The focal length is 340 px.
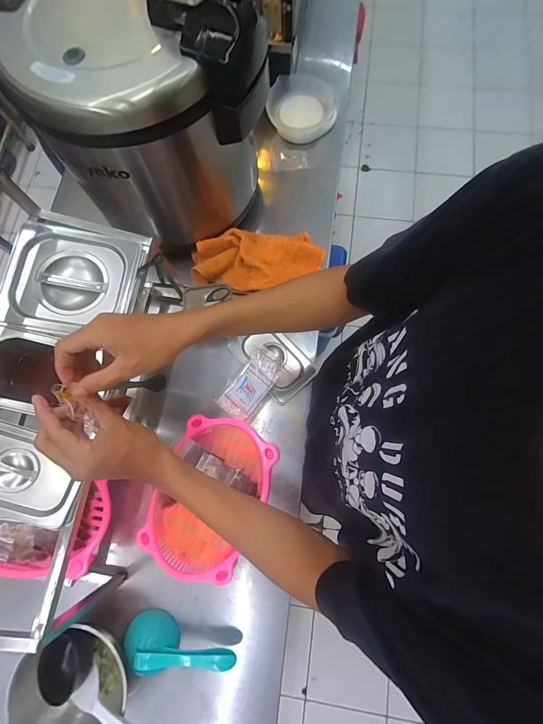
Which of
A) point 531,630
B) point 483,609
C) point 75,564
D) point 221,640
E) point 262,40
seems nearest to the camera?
point 531,630

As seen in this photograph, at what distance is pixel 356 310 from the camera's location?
0.456 m

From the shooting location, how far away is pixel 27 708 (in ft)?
1.796

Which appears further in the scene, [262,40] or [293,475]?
[293,475]

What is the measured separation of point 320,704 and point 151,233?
1.747 metres

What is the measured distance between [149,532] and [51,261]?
491mm

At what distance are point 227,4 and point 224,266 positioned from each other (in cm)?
40.4

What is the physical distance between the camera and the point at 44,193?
78.82 inches

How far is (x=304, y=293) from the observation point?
0.427m

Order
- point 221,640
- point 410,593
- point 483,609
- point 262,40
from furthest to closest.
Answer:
point 221,640 > point 262,40 > point 410,593 > point 483,609

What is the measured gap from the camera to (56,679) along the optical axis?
0.572 metres

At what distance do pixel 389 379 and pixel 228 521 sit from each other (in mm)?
238

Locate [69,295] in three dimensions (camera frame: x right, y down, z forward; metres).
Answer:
(-0.310, -0.102, 0.528)

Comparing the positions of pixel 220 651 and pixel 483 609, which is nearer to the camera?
pixel 483 609

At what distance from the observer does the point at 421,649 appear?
252 mm

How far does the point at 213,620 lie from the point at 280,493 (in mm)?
257

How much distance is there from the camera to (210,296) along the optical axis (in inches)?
27.75

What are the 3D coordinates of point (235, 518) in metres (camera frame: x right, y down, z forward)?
(-0.040, 0.177, 0.391)

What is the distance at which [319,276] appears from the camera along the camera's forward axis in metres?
0.442

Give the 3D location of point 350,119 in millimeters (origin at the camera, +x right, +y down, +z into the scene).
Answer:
(431, -1311, 1847)

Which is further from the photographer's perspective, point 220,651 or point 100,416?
point 220,651

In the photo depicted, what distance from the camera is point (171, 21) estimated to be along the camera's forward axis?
481 millimetres

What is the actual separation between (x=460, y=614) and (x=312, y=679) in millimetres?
1542
